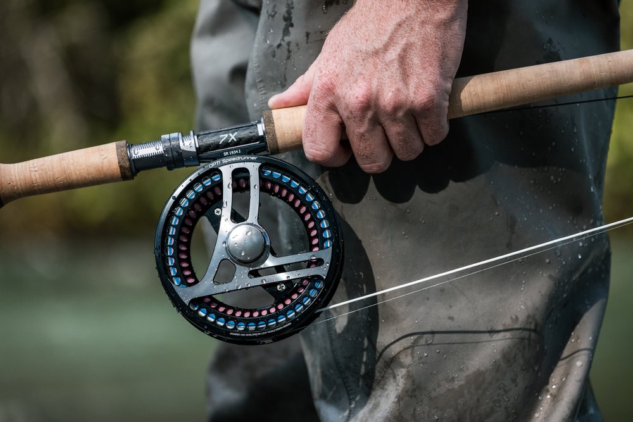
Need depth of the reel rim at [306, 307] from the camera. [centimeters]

It's 62.3 cm away.

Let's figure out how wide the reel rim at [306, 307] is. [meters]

Just about 0.109 m.

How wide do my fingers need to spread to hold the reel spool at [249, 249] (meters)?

About 0.109 m.

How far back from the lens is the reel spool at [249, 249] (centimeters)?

Somewhere near 62.1 cm.

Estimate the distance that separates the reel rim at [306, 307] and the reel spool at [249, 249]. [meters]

About 0.047 m.

